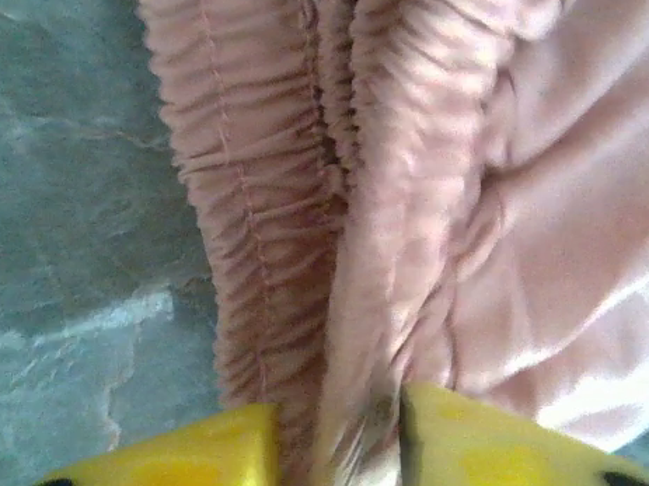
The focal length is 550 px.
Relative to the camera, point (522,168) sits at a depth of 13.0 cm.
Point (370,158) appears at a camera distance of 10.3 cm.
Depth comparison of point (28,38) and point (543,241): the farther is point (543,241).
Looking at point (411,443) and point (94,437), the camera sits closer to point (411,443).
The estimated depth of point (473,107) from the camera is 10.6 cm.
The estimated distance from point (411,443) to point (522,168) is 7.6 cm.
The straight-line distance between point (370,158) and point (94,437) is 8.8 cm.
